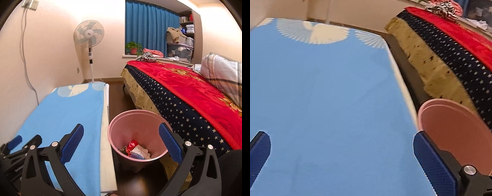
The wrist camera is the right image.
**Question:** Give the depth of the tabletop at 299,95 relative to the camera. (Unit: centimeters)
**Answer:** It's 31.0 cm away.

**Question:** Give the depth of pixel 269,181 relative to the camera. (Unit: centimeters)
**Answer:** It's 17.5 cm away.

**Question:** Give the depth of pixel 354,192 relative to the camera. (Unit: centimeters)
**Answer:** It's 20.2 cm away.

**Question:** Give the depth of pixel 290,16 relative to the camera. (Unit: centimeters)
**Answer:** It's 91.8 cm away.

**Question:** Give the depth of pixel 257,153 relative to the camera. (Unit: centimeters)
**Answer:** It's 8.2 cm away.

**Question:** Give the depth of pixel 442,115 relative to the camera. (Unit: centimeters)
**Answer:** It's 47.0 cm away.

